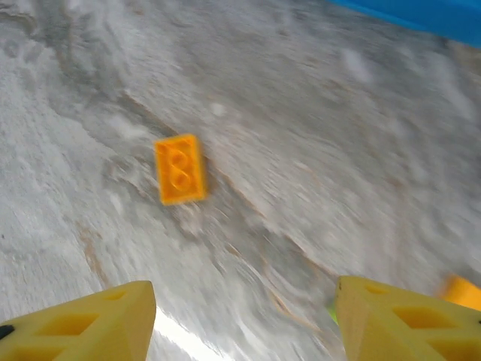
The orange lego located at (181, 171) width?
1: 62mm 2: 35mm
2: 35mm
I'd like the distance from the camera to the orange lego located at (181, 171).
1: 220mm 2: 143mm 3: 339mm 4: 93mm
1: 220mm
